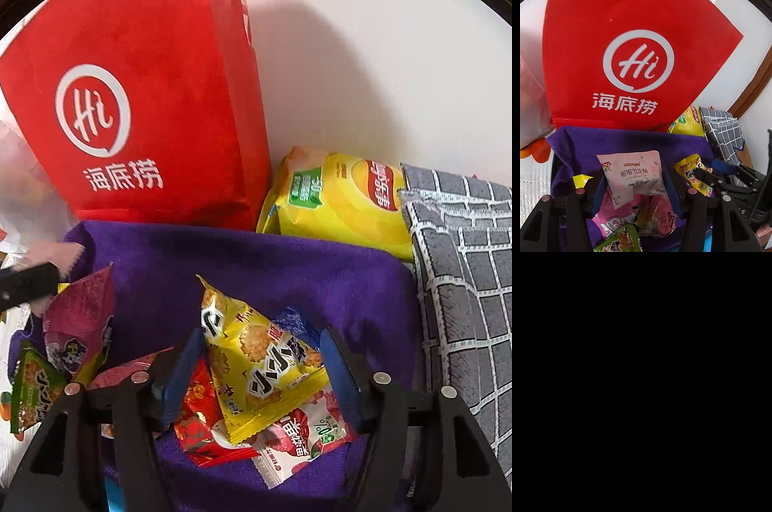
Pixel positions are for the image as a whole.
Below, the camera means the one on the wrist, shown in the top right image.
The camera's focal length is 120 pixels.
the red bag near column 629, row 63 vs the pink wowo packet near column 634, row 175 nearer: pink wowo packet
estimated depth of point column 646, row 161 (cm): 10.6
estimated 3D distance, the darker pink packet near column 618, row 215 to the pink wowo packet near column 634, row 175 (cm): 5.9
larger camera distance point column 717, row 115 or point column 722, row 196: point column 717, row 115
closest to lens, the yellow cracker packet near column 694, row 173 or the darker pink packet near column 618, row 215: darker pink packet
